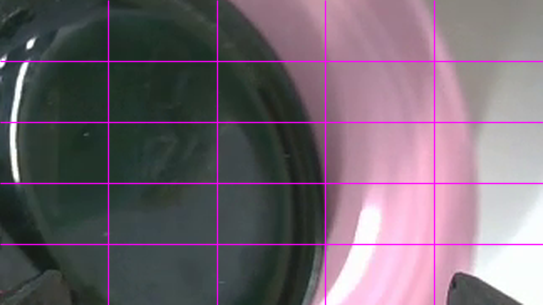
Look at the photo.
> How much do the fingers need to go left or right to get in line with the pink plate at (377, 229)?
3.6 cm right.
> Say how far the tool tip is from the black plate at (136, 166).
7.8 cm.
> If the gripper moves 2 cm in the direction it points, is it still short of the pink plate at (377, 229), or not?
Yes.
